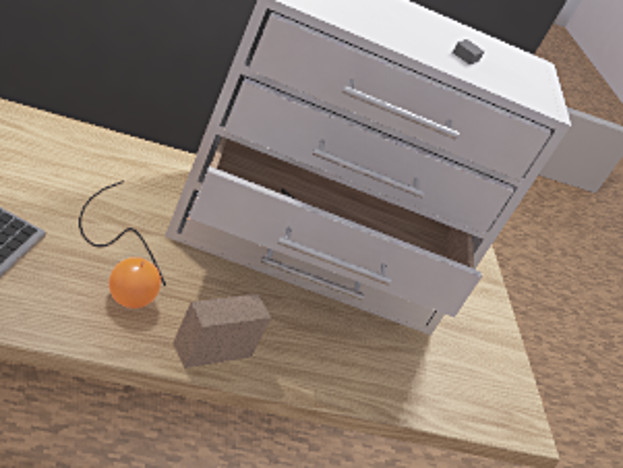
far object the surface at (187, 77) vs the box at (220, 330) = surface at (187, 77)
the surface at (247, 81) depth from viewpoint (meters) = 1.2
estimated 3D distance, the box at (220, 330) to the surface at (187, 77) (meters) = 0.7
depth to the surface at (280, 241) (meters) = 1.2
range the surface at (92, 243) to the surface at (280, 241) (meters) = 0.3
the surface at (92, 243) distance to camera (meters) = 1.3
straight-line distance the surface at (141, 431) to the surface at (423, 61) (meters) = 1.1
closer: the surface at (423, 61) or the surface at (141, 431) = surface at (423, 61)
